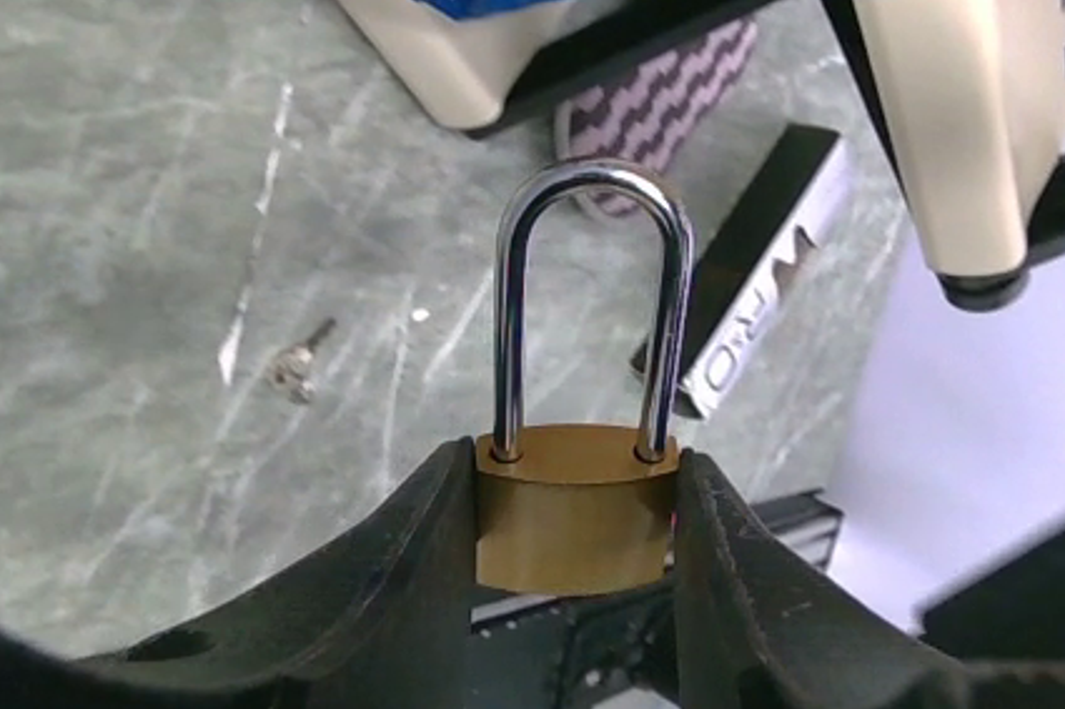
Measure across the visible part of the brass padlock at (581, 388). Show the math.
Actual size ≈ 6.5 cm
Edges: (567, 596), (598, 158)
Apparent size = √((598 - 567)² + (596 - 158)²) = 439 px
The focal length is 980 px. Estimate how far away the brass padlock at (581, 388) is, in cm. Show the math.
Depth = focal length · actual size / apparent size = 980 · 6.5 / 439 = 14.5 cm
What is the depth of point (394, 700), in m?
0.075
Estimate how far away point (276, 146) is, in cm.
34.0
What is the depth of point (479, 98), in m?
0.369
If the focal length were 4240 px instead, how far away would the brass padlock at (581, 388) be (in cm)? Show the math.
Depth = focal length · actual size / apparent size = 4240 · 6.5 / 439 = 62.8 cm
